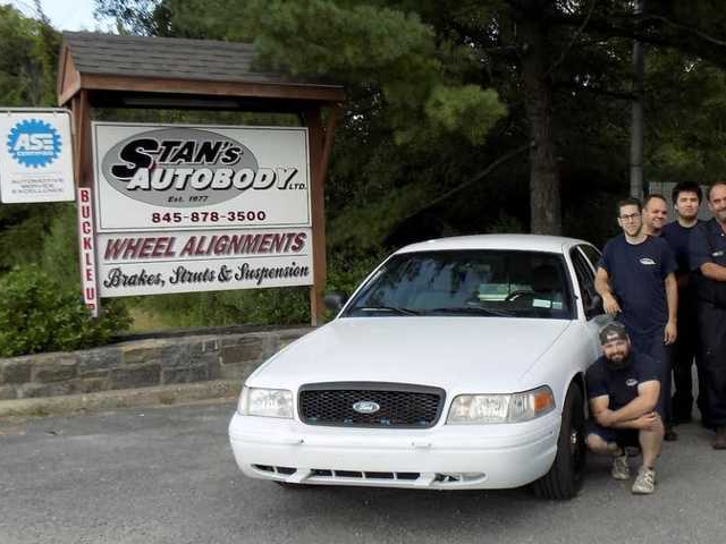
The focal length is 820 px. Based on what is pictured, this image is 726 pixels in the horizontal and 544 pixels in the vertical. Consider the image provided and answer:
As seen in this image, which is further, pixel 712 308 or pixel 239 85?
pixel 239 85

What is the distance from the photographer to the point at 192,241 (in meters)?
8.44

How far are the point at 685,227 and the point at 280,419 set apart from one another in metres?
3.51

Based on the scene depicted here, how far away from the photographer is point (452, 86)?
836cm

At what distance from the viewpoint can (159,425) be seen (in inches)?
273

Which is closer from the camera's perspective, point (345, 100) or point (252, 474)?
point (252, 474)

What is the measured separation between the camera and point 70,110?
27.0 ft

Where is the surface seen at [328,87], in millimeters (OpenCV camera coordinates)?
(-369, -1965, 8789)

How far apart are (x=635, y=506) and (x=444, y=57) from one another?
5.40m

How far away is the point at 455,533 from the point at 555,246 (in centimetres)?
238

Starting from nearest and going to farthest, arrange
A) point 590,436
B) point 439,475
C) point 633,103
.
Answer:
point 439,475, point 590,436, point 633,103

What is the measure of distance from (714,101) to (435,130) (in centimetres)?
604

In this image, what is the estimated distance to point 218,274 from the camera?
8560 millimetres

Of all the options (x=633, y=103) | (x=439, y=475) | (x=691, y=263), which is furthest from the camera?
(x=633, y=103)

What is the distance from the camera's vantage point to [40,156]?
7840 millimetres

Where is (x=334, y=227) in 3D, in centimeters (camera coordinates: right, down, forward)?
(-39, -61, 1115)

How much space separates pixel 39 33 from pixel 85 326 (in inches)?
899

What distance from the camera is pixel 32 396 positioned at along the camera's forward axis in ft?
24.4

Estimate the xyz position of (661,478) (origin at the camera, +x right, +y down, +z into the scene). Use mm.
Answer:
(1896, 1313, 5233)

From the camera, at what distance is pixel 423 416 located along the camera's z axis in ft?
13.6

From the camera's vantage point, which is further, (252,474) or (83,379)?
(83,379)

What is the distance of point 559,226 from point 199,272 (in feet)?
16.0

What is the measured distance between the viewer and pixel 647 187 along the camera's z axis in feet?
55.5
